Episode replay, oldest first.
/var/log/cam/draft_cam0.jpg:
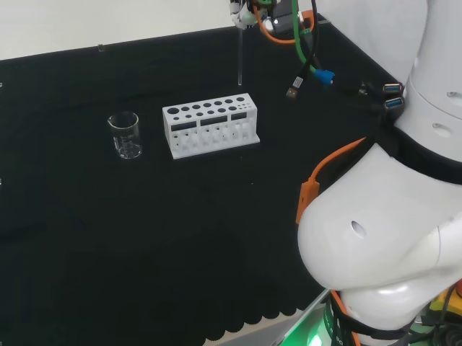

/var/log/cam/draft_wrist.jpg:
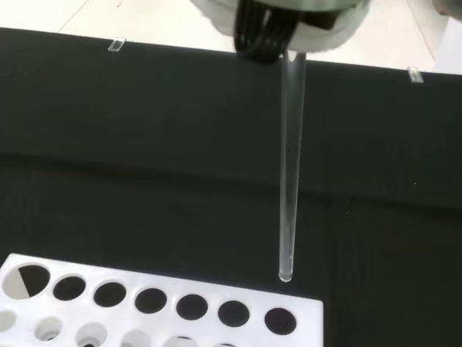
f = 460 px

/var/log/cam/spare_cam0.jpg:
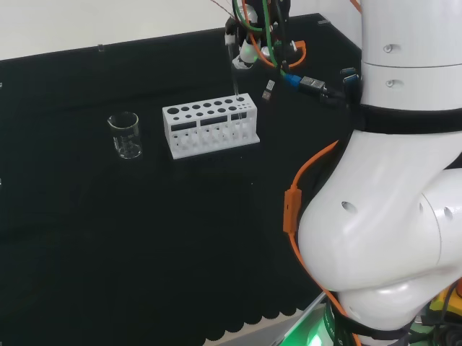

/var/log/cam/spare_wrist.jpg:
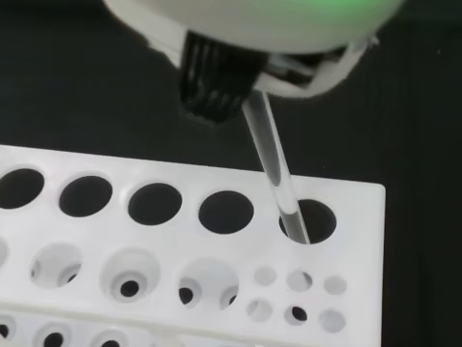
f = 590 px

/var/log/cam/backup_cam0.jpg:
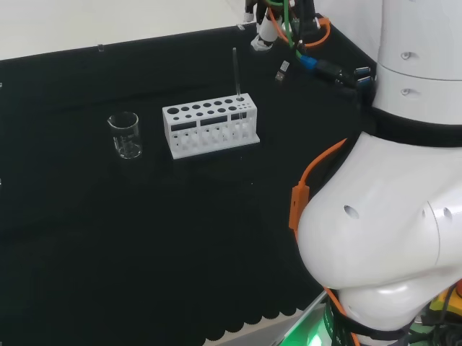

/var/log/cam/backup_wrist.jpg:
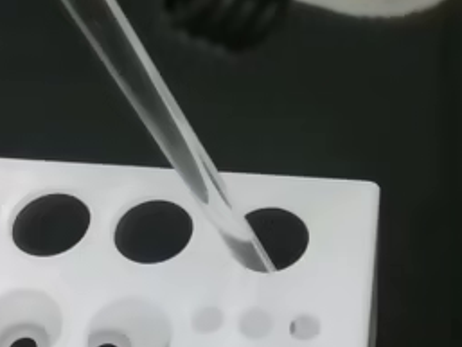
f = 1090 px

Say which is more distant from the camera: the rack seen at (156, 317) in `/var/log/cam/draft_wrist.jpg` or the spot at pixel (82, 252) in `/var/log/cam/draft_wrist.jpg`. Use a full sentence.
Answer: Comparing how far the rack seen at (156, 317) in `/var/log/cam/draft_wrist.jpg` and the spot at pixel (82, 252) in `/var/log/cam/draft_wrist.jpg` are from the camera, the farther is the spot at pixel (82, 252) in `/var/log/cam/draft_wrist.jpg`.
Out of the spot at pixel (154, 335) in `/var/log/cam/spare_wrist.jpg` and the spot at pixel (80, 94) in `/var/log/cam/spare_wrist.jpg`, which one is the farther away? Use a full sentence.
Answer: Between the spot at pixel (80, 94) in `/var/log/cam/spare_wrist.jpg` and the spot at pixel (154, 335) in `/var/log/cam/spare_wrist.jpg`, the one that lies farther from the camera is the spot at pixel (80, 94) in `/var/log/cam/spare_wrist.jpg`.
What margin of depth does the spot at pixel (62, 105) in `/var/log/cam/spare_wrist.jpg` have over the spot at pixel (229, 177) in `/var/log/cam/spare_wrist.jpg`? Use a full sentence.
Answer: The depth gap between the spot at pixel (229, 177) in `/var/log/cam/spare_wrist.jpg` and the farther spot at pixel (62, 105) in `/var/log/cam/spare_wrist.jpg` is 15.1 centimetres.
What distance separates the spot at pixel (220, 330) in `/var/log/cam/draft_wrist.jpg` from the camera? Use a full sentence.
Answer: Looking through the camera, the spot at pixel (220, 330) in `/var/log/cam/draft_wrist.jpg` is about 30.4 centimetres away.
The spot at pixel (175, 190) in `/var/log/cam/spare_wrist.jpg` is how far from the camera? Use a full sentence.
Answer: The image puts the spot at pixel (175, 190) in `/var/log/cam/spare_wrist.jpg` at a depth of 24.2 centimetres.
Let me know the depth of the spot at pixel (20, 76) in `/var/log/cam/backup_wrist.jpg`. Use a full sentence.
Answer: From the lens, the spot at pixel (20, 76) in `/var/log/cam/backup_wrist.jpg` is about 44.8 centimetres away.
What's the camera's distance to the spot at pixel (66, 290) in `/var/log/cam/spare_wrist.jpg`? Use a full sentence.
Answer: From the lens, the spot at pixel (66, 290) in `/var/log/cam/spare_wrist.jpg` is about 21.1 centimetres away.
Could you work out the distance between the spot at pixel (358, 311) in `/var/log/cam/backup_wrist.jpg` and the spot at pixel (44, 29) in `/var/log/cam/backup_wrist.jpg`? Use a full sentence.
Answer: From the spot at pixel (358, 311) in `/var/log/cam/backup_wrist.jpg` to the spot at pixel (44, 29) in `/var/log/cam/backup_wrist.jpg` it is 23.4 centimetres.
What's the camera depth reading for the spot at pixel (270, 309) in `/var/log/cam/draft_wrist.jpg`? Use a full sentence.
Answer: The spot at pixel (270, 309) in `/var/log/cam/draft_wrist.jpg` sits 32.3 centimetres from the camera.
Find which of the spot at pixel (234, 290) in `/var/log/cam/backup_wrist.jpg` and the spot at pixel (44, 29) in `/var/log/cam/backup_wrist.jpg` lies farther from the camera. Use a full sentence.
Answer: Of the two, the spot at pixel (234, 290) in `/var/log/cam/backup_wrist.jpg` and the spot at pixel (44, 29) in `/var/log/cam/backup_wrist.jpg`, the farther is the spot at pixel (44, 29) in `/var/log/cam/backup_wrist.jpg`.
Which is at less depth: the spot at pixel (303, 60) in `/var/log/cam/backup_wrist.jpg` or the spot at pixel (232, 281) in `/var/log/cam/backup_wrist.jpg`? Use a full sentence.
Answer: Between the spot at pixel (303, 60) in `/var/log/cam/backup_wrist.jpg` and the spot at pixel (232, 281) in `/var/log/cam/backup_wrist.jpg`, the one closer to the camera is the spot at pixel (232, 281) in `/var/log/cam/backup_wrist.jpg`.
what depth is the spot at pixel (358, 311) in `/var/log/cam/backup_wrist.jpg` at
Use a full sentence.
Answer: Measured from the camera, the spot at pixel (358, 311) in `/var/log/cam/backup_wrist.jpg` is 28.0 centimetres away.
